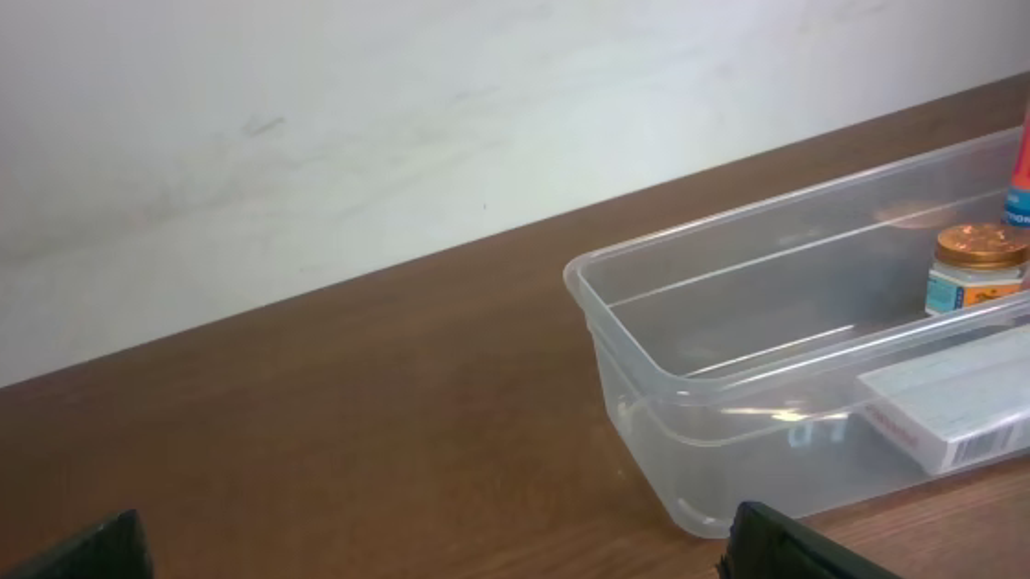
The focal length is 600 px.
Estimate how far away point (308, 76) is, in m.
0.54
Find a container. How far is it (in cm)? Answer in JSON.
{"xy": [749, 306], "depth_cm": 34.8}
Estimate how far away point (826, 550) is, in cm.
7.5
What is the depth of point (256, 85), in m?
0.54
